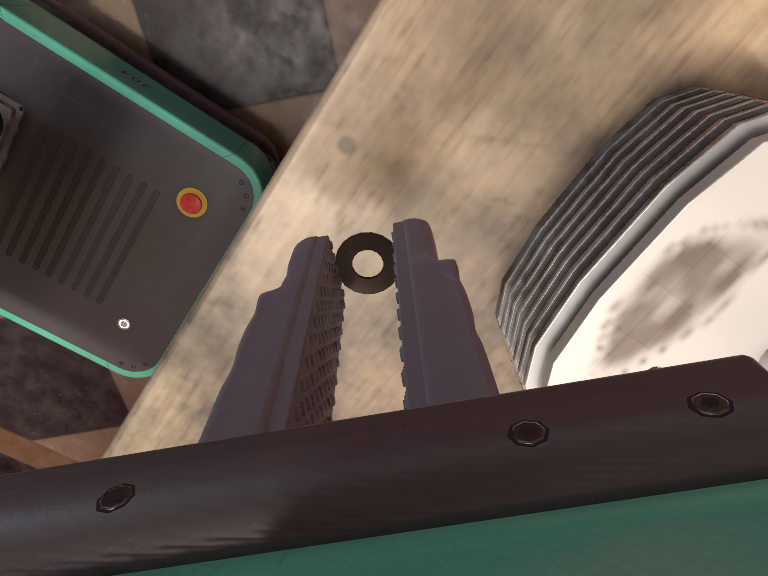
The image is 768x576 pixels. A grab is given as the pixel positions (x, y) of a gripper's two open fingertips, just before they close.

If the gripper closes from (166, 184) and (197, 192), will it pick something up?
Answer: No

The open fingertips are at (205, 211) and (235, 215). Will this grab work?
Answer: No

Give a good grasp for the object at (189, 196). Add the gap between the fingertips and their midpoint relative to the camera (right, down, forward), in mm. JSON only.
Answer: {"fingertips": [[178, 189], [206, 214]], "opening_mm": 56, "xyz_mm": [-298, -134, 905]}

